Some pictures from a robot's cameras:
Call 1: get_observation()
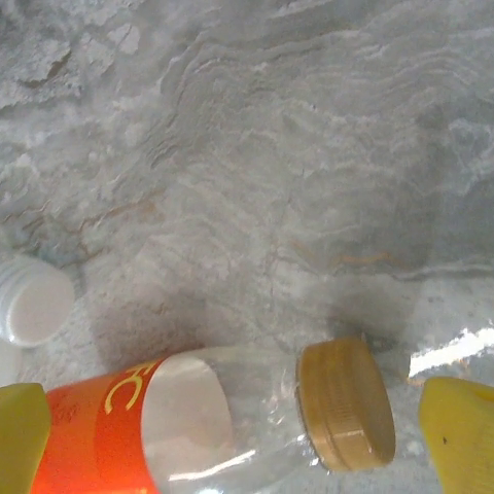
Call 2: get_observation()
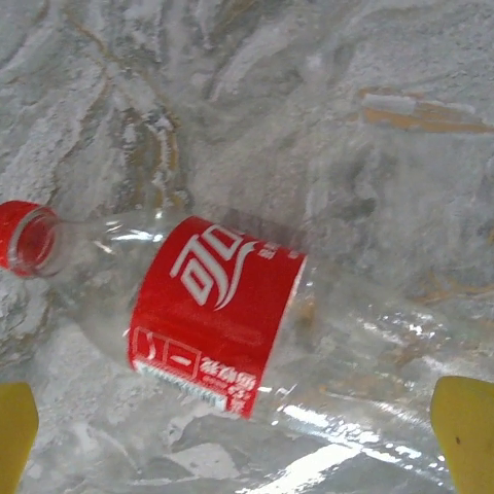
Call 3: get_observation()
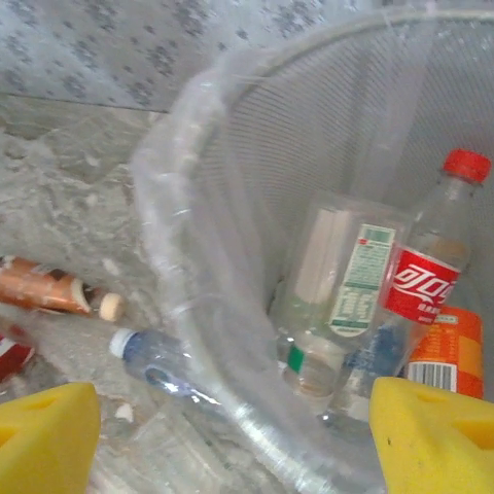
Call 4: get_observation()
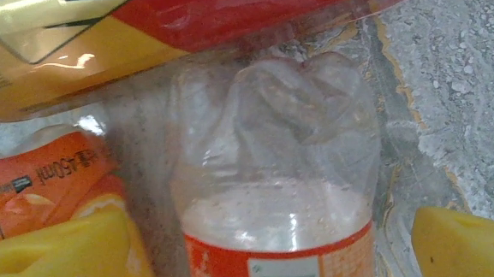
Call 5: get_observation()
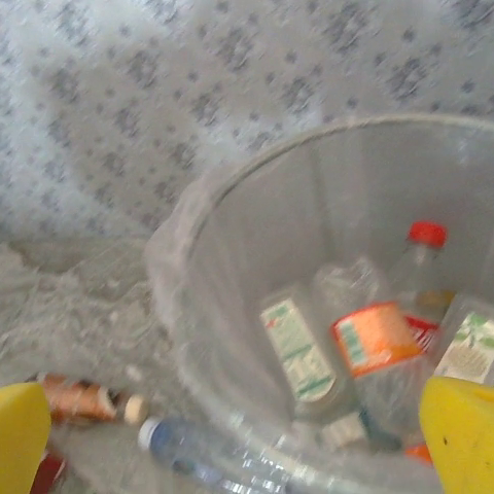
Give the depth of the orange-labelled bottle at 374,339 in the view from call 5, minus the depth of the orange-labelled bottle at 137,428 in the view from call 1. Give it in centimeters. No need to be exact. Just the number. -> 14
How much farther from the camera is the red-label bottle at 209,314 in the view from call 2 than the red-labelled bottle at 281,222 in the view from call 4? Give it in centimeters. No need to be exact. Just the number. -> 4
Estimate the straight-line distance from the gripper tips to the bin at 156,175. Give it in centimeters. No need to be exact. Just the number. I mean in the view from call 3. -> 15
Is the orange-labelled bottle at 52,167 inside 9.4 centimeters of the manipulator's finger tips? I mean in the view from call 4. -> Yes
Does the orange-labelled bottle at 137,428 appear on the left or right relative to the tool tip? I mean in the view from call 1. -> left
